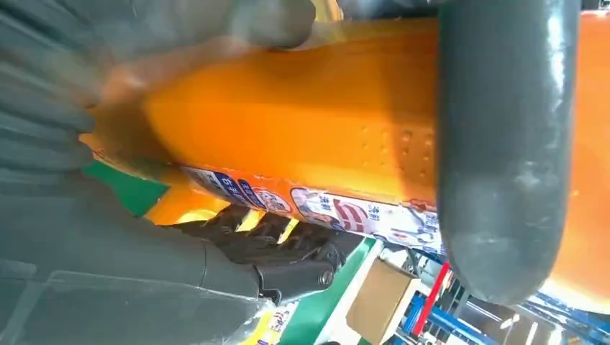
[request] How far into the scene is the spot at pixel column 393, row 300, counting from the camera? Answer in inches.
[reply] Approximately 35 inches
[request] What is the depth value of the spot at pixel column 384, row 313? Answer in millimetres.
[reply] Approximately 894 millimetres
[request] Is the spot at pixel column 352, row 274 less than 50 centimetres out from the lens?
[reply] Nope
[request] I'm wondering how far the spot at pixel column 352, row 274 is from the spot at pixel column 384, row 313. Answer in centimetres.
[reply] Approximately 21 centimetres
